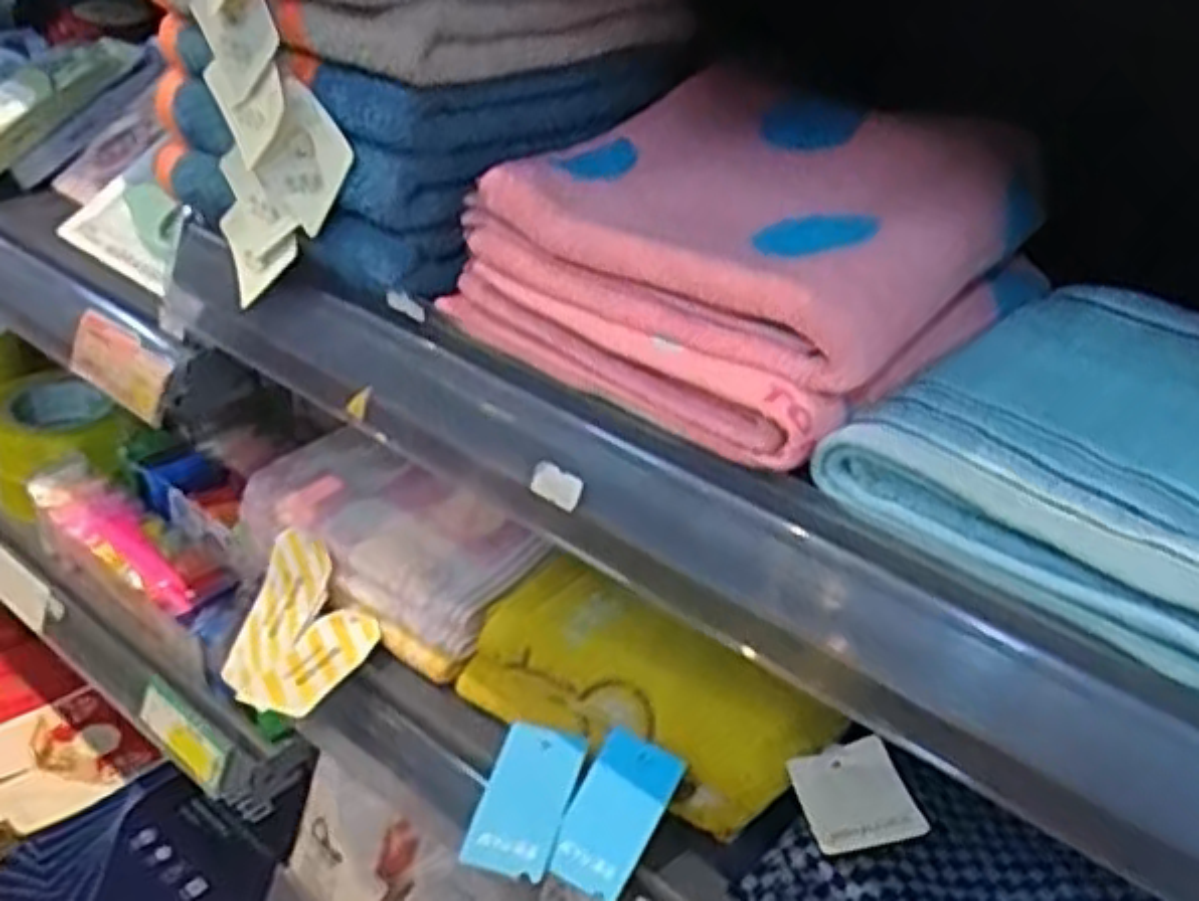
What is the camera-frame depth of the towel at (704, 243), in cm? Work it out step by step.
Edge pixels: (480, 176), (1030, 298)
True size parallel to the image plane ≈ 23.1 cm
Apparent size = √((1030 − 480)² + (298 − 176)²) = 563 px
Focal length ≈ 1160 px
Depth = focal length × true size ÷ apparent size = 1160 × 23.1 ÷ 563 = 47.6 cm
